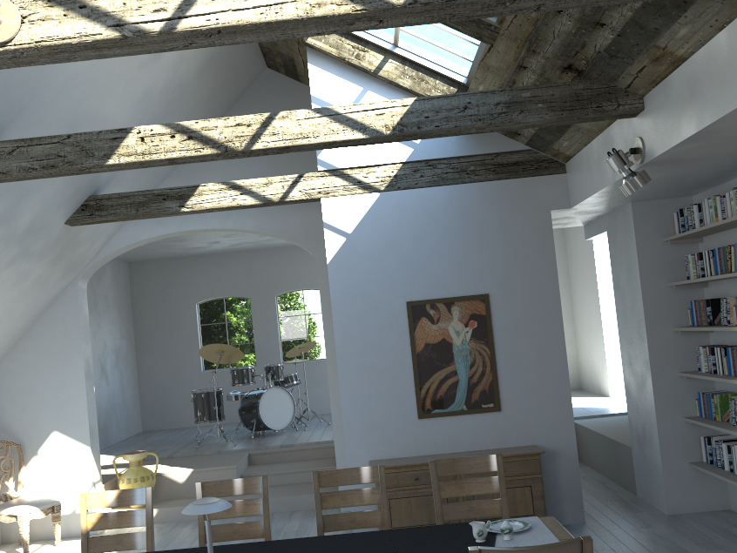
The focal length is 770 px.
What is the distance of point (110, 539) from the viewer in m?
4.82

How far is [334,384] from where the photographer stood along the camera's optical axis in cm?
812

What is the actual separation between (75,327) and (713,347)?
20.4ft

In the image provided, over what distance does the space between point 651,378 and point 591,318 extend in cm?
549

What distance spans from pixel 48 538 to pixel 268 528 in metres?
4.40

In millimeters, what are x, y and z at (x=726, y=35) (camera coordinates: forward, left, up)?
(3890, -1765, 1190)

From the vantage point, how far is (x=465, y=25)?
5179 millimetres

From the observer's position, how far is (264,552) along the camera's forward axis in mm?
4048

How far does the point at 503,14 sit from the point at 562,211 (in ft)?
13.4

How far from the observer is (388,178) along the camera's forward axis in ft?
23.0

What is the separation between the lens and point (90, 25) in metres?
3.04

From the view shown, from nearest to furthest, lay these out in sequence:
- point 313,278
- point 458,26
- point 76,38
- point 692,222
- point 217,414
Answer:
point 76,38 < point 458,26 < point 692,222 < point 217,414 < point 313,278

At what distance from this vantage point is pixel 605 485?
8.12 metres

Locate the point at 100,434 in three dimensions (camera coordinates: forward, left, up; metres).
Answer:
(11.19, 3.93, -2.33)

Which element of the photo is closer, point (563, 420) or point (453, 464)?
point (453, 464)

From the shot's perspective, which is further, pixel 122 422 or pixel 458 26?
pixel 122 422

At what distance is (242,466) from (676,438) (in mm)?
4926

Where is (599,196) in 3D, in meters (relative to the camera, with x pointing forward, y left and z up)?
(6.39, -1.89, 0.65)

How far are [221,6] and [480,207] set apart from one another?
425 centimetres

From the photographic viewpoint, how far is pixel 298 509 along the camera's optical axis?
8278 mm

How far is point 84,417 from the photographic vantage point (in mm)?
8093

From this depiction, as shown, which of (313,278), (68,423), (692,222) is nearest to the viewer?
(692,222)

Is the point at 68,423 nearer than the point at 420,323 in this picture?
No
